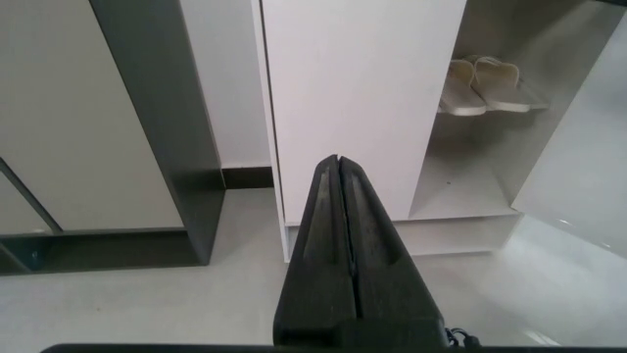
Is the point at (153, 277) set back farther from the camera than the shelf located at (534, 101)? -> Yes
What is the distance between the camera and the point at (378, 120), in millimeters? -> I'd estimate 491 millimeters.
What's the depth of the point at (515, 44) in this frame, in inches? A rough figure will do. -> Estimated at 25 inches.
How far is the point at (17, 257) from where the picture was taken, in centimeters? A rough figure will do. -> I'd estimate 69 centimeters.
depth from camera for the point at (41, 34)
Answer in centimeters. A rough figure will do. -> The point at (41, 34) sits about 40 centimeters away.
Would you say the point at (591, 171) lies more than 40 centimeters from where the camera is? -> Yes
